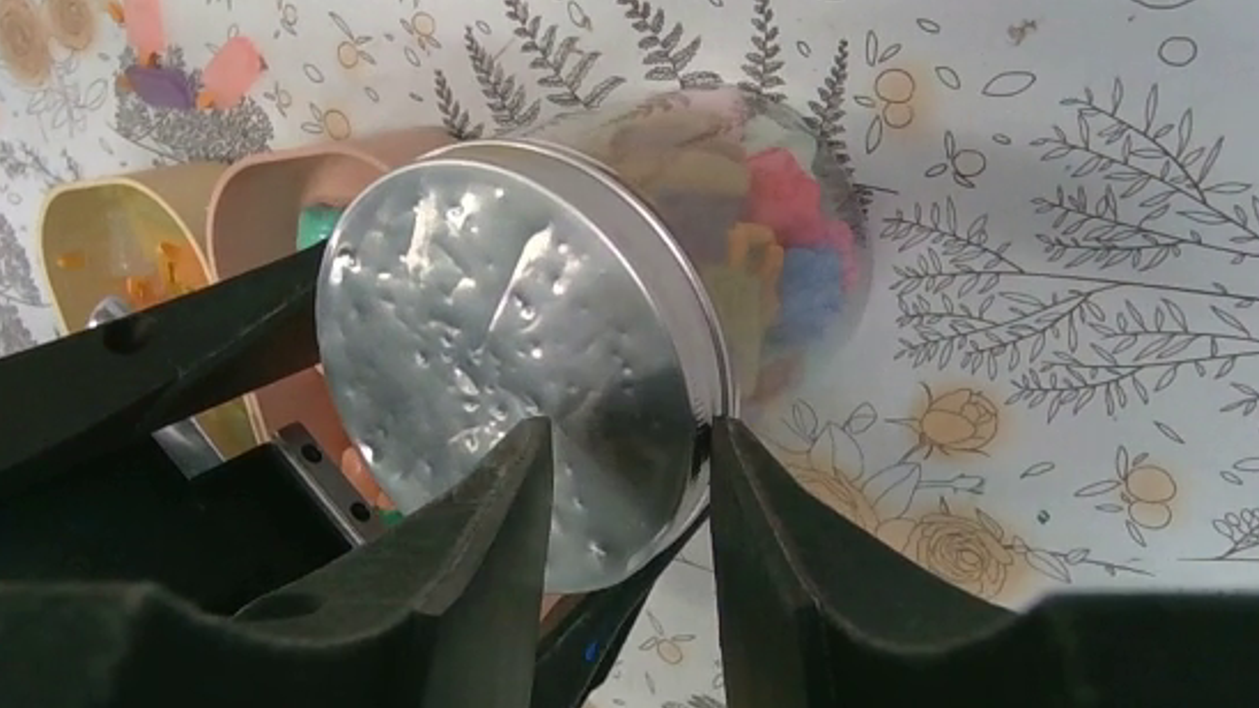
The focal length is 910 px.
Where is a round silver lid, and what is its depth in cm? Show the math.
Position in the image: (501, 288)
Opposite edges: (386, 175), (663, 545)
Span in pixels = sqrt((663 - 386)**2 + (545 - 175)**2) = 462 px
Actual span ~ 8.2 cm
Depth = focal length * actual span / span in pixels = 910 * 8.2 / 462 = 16.2 cm
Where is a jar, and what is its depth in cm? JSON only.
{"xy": [628, 276], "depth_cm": 14.3}
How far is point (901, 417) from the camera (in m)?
0.232
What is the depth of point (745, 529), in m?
0.098
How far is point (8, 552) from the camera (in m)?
0.161
